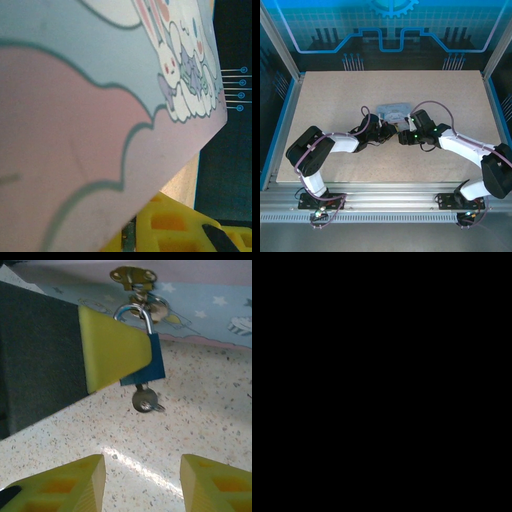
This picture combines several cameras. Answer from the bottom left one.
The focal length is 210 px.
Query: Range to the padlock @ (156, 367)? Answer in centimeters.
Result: 10.6
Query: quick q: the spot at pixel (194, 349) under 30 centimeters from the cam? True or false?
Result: True
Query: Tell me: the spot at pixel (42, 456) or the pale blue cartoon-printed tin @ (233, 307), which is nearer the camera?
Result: pale blue cartoon-printed tin @ (233, 307)
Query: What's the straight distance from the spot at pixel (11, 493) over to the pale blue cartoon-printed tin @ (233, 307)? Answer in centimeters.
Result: 11.4
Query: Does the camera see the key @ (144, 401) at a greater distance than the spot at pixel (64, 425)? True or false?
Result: False
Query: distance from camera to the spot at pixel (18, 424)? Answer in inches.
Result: 3.2
